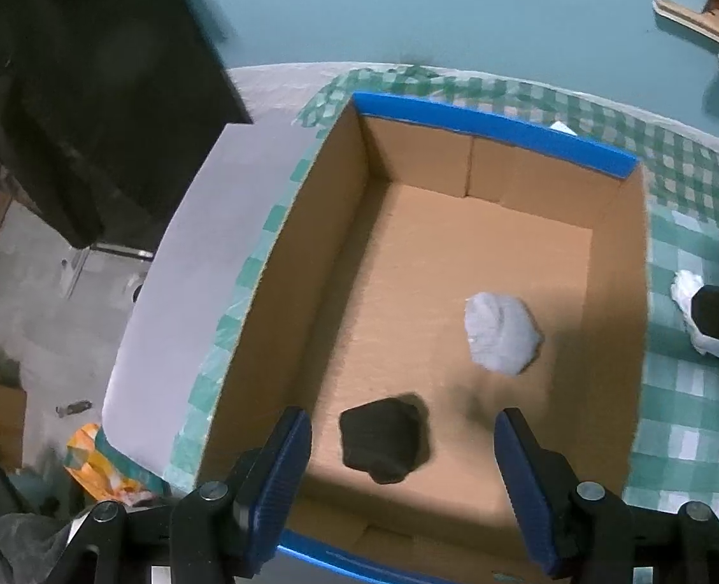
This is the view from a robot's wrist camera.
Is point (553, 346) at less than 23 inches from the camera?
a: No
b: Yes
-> b
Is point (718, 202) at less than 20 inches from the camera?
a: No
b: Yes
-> a
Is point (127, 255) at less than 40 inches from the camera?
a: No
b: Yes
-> a
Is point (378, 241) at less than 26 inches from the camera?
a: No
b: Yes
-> b
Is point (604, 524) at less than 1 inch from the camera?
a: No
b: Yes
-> a
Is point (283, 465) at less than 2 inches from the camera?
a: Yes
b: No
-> b
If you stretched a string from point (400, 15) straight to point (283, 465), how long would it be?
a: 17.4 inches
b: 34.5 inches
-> b
